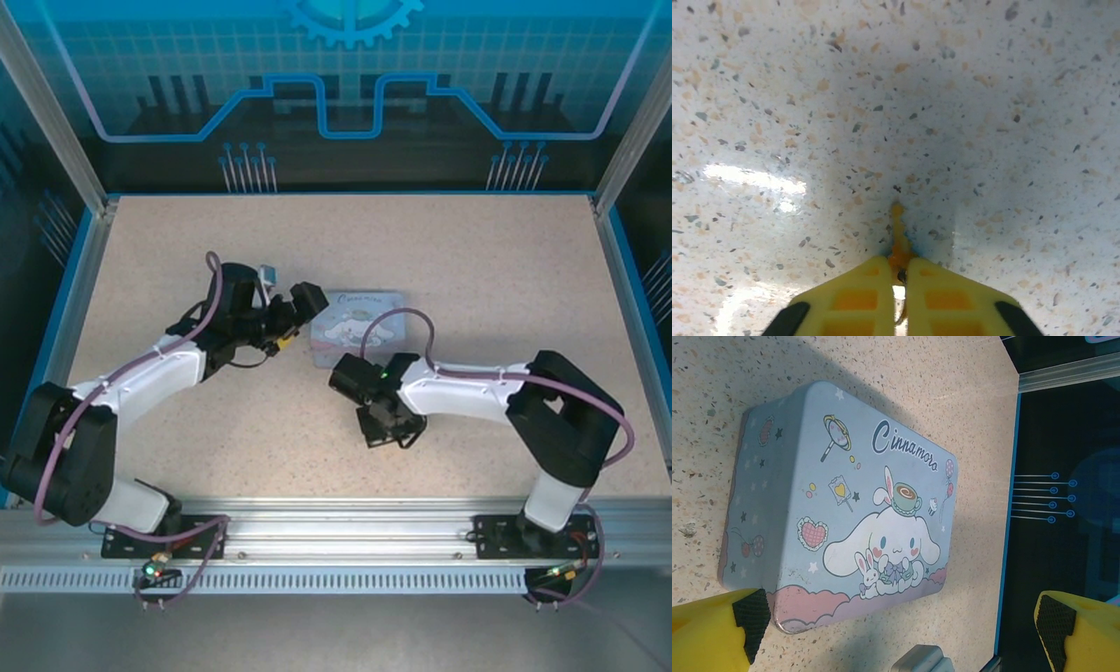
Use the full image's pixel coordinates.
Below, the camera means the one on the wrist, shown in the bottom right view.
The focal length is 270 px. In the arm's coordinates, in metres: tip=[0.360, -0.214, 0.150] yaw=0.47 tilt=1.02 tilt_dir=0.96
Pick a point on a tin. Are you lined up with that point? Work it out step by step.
Tin: pixel (840, 497)
Spot straight below the gripper: (793, 570)
Offset right in the picture ≈ 0.029 m
Offset up in the picture ≈ 0.035 m
Picture right, in the arm's axes = (cos(yaw), sin(yaw)) = (cos(0.47), sin(0.47)) = (0.892, 0.453)
Picture up, in the arm's axes = (-sin(yaw), cos(yaw)) = (-0.453, 0.892)
Move = offset right × picture right + offset up × picture up = 0.029 × (0.892, 0.453) + 0.035 × (-0.453, 0.892) = (0.010, 0.044) m
New position = tip + move = (0.360, -0.214) + (0.010, 0.044) = (0.370, -0.170) m
Distance to move = √(0.010² + 0.044²) = 0.045 m
Lined up (within 0.02 m)? 0.045 ≥ 0.02, so no
